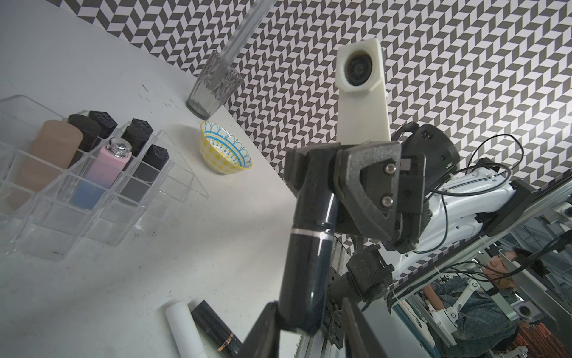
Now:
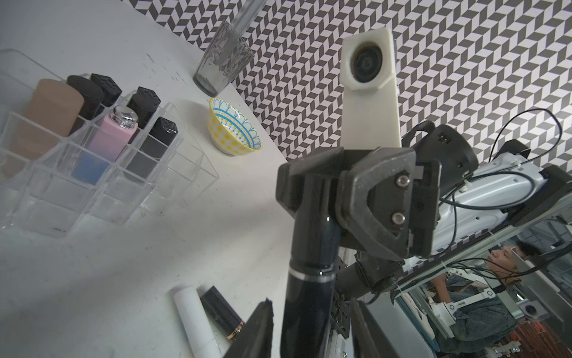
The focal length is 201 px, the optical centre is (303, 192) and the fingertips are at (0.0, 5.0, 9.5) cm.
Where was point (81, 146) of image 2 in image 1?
[79, 176]
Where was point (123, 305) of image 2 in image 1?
[117, 322]
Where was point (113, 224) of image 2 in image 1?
[107, 245]
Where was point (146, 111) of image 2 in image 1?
[139, 140]
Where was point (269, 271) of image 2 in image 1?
[260, 284]
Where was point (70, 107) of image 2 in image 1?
[70, 142]
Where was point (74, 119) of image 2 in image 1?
[74, 152]
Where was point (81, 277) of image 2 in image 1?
[77, 296]
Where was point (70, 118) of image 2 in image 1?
[70, 152]
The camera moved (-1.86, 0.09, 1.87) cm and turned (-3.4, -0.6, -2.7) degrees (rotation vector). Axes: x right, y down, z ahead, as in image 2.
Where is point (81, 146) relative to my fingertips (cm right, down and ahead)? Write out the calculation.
In image 1: (79, 176)
Lens distortion: small
With the camera's turn undone = (79, 176) rotated by (3.4, 0.6, 2.7) degrees = (83, 154)
Disparity in y = 154 - 146 = 8 px, too small to triangulate
Estimated depth ≈ 16.4 cm
Right of the camera ≈ -18.2 cm
Down from the camera ≈ -3.5 cm
From the fingertips = (right, down, depth) - fingertips = (-18.2, -3.5, 16.4) - (0.0, 5.0, 9.5) = (-18.2, -8.5, 6.9) cm
Would closing now pinch that exact spot? no
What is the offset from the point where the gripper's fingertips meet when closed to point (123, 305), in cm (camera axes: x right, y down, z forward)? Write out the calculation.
In image 1: (117, 322)
Lens distortion: small
With the camera's turn undone = (117, 322) rotated by (3.4, 0.6, 2.7) degrees = (122, 296)
Disparity in y = 296 - 305 = -9 px, too small to triangulate
Estimated depth ≈ 16.5 cm
Right of the camera ≈ -14.9 cm
Down from the camera ≈ 8.7 cm
From the fingertips = (right, down, depth) - fingertips = (-14.9, 8.7, 16.5) - (0.0, 5.0, 9.5) = (-14.9, 3.7, 7.0) cm
Would closing now pinch that exact spot? no
